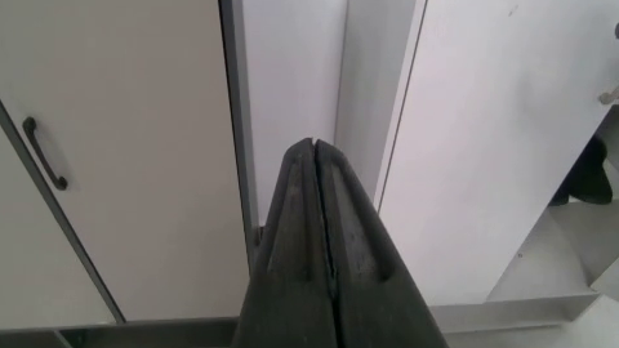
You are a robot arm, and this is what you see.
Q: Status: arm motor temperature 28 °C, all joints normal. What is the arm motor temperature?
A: The arm motor temperature is 28 °C.
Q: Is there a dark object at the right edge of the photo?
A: Yes, there is.
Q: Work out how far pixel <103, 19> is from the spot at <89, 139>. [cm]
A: That's roughly 16.2 cm.
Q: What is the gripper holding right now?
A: The gripper isn't holding anything; its fingers are closed together.
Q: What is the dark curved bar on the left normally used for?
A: Pulling a door open
